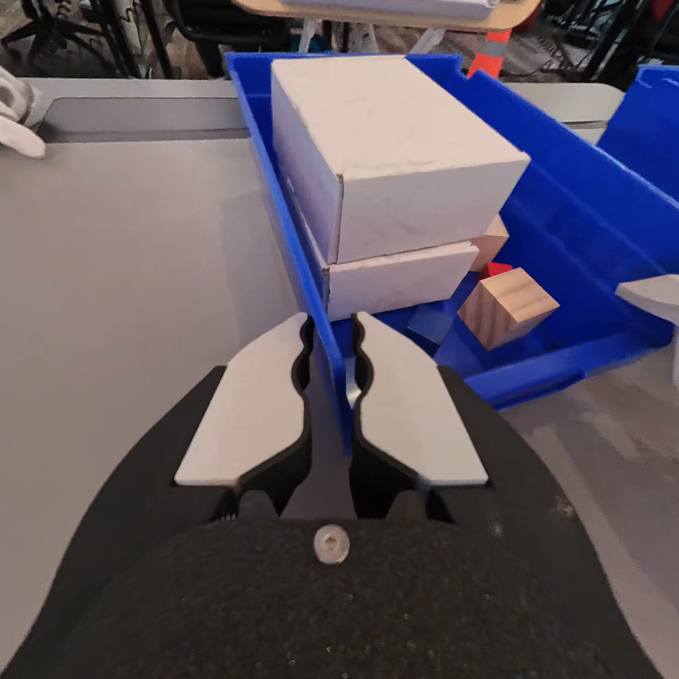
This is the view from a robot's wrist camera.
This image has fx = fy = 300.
The image puts the spot at (137, 137) at a depth of 34.0 cm.
The image puts the blue bin at (579, 222) at a depth of 20.7 cm.
The image puts the spot at (650, 507) at a depth of 17.7 cm.
The image puts the spot at (188, 433) at a depth of 7.2 cm.
The image puts the spot at (601, 432) at a depth of 19.9 cm.
The image puts the spot at (561, 394) at a depth of 21.1 cm.
A string stretched from the blue bin at (579, 222) to the spot at (561, 394) would measure 12.0 cm.
In this image, the depth of the spot at (335, 107) is roughly 17.1 cm.
